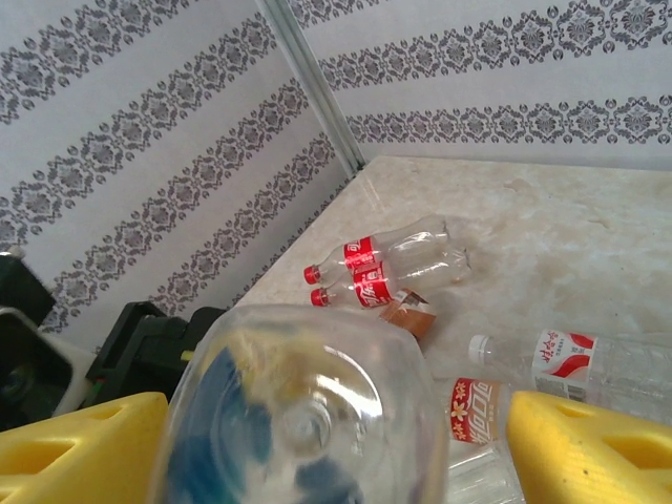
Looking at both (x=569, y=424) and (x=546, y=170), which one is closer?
(x=569, y=424)

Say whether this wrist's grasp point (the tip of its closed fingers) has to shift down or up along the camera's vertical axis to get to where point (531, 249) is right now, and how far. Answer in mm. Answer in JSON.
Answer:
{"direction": "up", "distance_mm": 45}

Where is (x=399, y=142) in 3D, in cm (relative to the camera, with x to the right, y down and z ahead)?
(13.3, -24.0, 86.8)

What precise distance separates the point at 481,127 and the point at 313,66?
371mm

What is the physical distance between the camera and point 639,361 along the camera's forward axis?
1.284ft

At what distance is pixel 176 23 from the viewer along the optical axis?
68.5 cm

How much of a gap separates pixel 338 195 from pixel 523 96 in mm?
411

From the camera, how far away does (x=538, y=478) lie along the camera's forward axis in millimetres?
81

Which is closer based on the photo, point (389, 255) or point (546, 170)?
point (389, 255)

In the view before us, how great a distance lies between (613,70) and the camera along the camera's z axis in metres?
0.52

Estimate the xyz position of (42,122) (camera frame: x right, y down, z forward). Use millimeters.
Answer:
(-426, -194, 592)

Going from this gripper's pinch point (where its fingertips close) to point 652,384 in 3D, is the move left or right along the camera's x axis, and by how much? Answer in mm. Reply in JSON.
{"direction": "right", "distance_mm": 298}

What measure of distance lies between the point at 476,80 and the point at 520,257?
297mm

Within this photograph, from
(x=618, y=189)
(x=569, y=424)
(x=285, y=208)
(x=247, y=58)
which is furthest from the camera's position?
(x=285, y=208)

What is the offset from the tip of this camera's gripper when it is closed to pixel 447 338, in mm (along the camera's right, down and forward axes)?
(142, 70, 435)

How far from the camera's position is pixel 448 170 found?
0.78 meters

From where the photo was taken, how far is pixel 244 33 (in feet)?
2.51

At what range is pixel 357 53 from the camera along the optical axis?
764 millimetres

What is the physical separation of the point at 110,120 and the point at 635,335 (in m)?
0.77

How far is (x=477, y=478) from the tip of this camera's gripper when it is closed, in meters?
0.38

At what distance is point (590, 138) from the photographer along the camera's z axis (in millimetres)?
602

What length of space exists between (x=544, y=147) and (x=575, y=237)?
0.19m

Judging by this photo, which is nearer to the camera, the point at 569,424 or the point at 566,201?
the point at 569,424

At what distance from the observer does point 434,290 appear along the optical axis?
1.927ft

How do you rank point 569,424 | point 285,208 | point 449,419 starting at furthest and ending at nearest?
point 285,208 → point 449,419 → point 569,424

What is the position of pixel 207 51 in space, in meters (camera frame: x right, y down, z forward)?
(-0.229, -0.363, 0.727)

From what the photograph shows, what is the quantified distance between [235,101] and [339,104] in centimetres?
23.5
